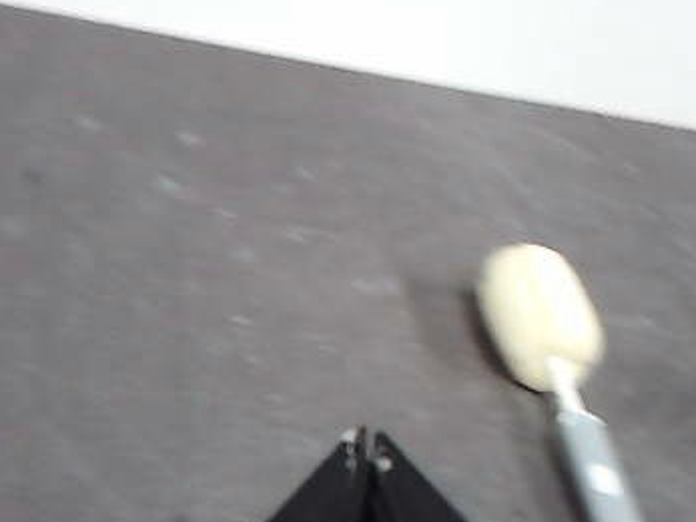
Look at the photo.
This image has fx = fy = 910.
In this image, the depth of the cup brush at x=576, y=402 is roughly 0.44 meters.
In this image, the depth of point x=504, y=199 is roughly 0.66 meters.
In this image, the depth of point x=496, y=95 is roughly 0.85 meters.
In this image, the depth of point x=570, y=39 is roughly 0.83 meters.
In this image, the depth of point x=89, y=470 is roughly 0.35 meters.
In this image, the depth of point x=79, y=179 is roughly 0.53 meters.
